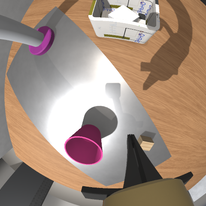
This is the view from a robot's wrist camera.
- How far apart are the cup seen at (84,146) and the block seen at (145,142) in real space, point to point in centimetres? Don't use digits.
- Sixteen centimetres
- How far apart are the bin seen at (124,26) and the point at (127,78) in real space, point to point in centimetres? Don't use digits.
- Twelve centimetres
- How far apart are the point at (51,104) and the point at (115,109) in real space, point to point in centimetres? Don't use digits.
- Eighteen centimetres
